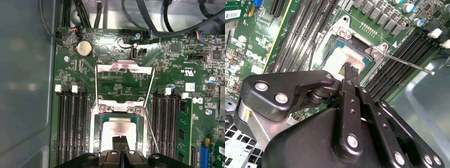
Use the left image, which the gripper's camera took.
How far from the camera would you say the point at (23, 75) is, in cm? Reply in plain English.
From the lens, the point at (23, 75) is about 12.8 centimeters away.
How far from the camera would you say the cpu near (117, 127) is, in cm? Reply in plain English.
From the lens, the cpu near (117, 127) is about 17.8 centimeters away.
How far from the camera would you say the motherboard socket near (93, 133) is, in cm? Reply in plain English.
From the lens, the motherboard socket near (93, 133) is about 18.3 centimeters away.
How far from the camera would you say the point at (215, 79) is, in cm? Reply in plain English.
From the lens, the point at (215, 79) is about 18.9 centimeters away.
